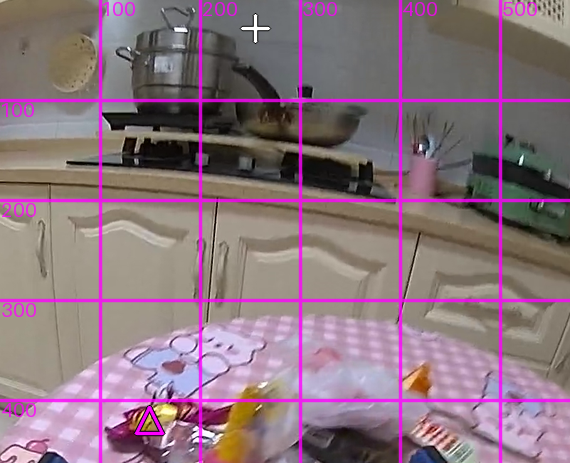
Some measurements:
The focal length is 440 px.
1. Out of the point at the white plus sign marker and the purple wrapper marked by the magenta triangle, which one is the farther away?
point at the white plus sign marker
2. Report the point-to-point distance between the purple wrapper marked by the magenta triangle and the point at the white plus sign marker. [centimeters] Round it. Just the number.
134
